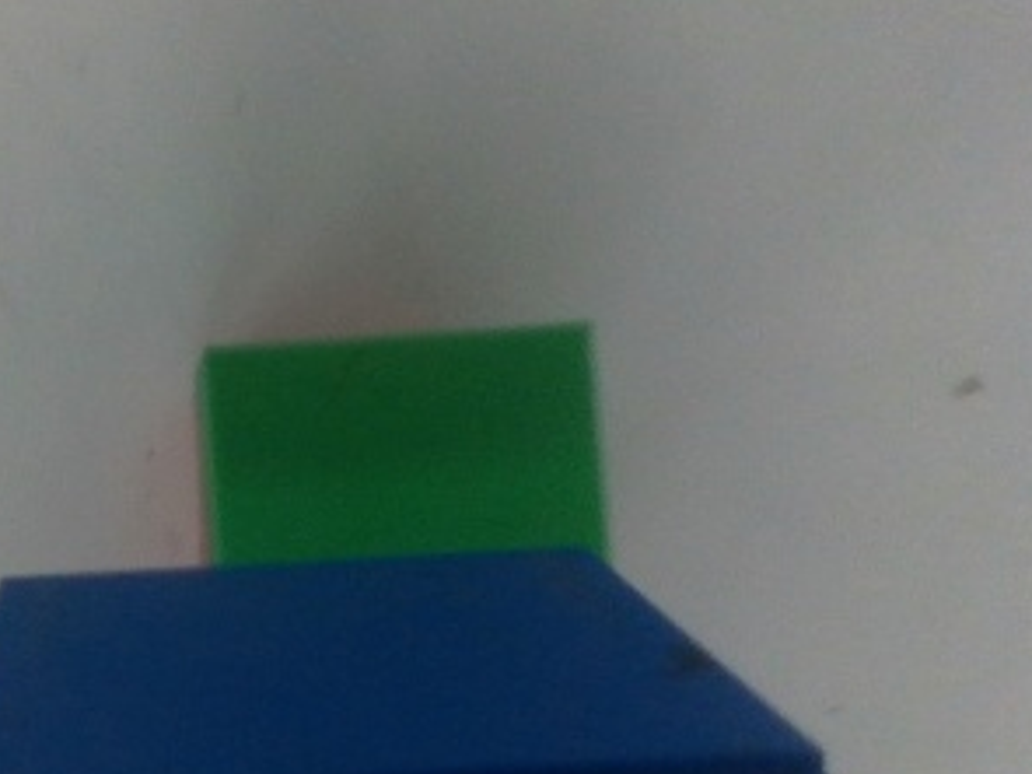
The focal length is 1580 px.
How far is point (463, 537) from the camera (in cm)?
19.8
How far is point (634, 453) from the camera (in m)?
0.300
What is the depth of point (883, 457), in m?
0.305
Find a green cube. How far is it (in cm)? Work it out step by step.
Position in the image: (404, 443)
Edge pixels: (207, 462), (595, 438)
Span in the image = √((595 - 207)² + (462 - 438)²) = 389 px
Actual span ≈ 4.9 cm
Distance = focal length · actual span / span in the image = 1580 · 4.9 / 389 = 19.9 cm
